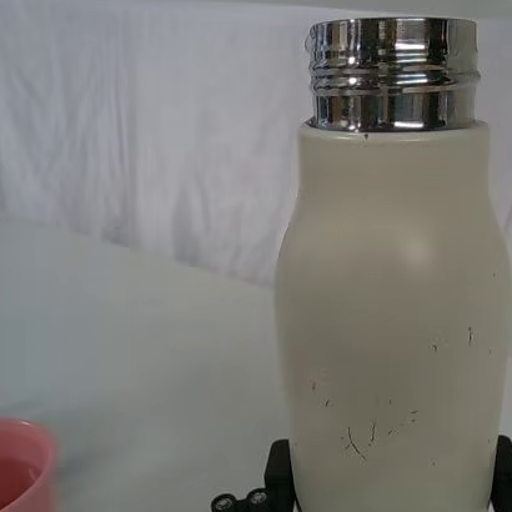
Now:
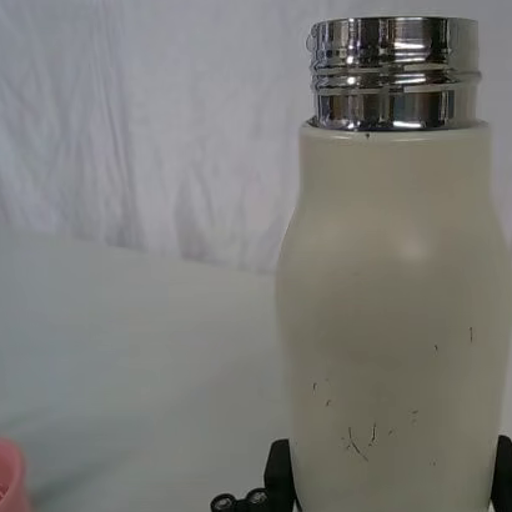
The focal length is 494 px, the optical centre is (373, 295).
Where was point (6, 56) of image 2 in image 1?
[19, 49]
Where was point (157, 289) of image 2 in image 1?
[153, 288]
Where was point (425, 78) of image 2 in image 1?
moved
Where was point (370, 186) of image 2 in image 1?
moved
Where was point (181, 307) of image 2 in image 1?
[176, 308]
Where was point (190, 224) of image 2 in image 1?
[187, 226]
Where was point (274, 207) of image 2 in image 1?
[270, 219]
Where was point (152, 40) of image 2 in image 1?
[167, 51]
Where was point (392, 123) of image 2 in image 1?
moved
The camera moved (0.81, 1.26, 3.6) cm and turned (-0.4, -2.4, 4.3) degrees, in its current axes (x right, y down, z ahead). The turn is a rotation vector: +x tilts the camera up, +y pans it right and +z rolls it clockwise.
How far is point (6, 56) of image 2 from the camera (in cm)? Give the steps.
In image 1: (19, 49)
Lens distortion: small
With the camera's turn undone = (19, 49) rotated by (0.4, 2.4, -4.3) degrees = (31, 78)
Parallax in x = 31 - 6 = 25 px
Pixels from centre = 31 - 373 = -342 px
Depth = (focal length * move right - pixels from centre * move ahead) / parallax = (494 * 0.81 - (-342) * 3.6) / 25 = (400.14 - (-1231.2)) / 25 = 1631.34 / 25 = 65.3 cm
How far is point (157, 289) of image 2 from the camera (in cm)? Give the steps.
In image 1: (153, 288)
Lens distortion: small
With the camera's turn undone = (153, 288) rotated by (0.4, 2.4, -4.3) degrees = (177, 300)
Parallax in x = 177 - 157 = 20 px
Pixels from centre = 177 - 373 = -196 px
Depth = (focal length * move right - pixels from centre * move ahead) / parallax = (494 * 0.81 - (-196) * 3.6) / 20 = (400.14 - (-705.6)) / 20 = 1105.74 / 20 = 55.3 cm
